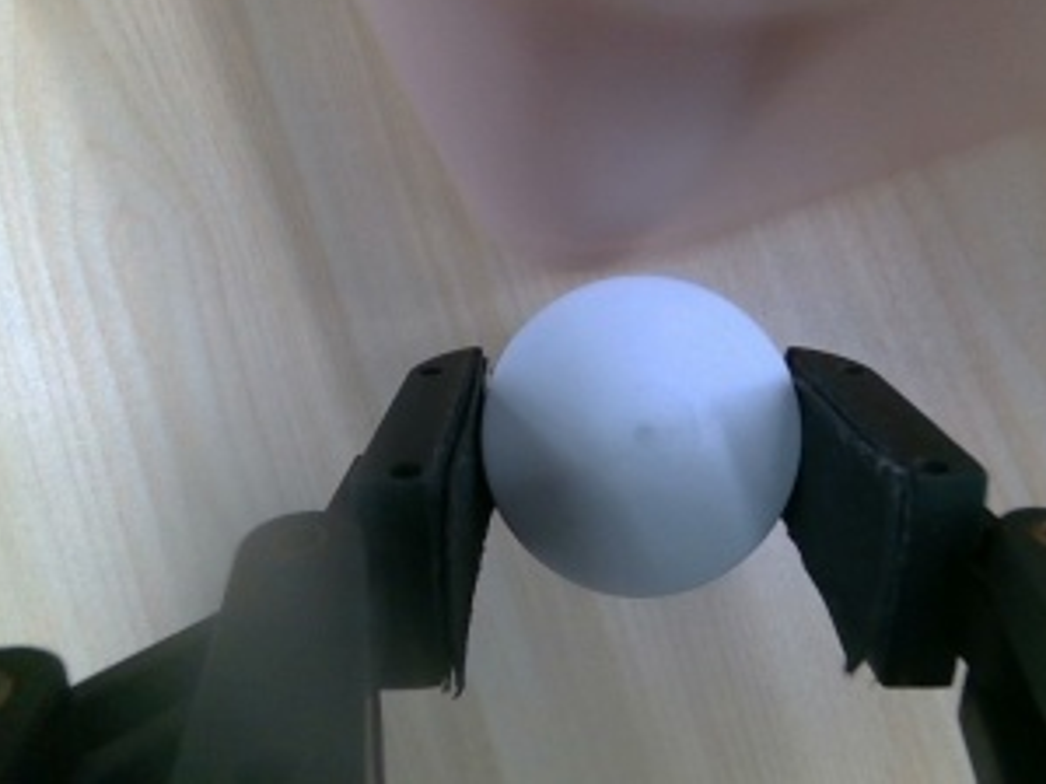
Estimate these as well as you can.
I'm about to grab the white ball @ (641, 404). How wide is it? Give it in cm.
3.9 cm
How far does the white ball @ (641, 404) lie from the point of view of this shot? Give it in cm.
9.0 cm
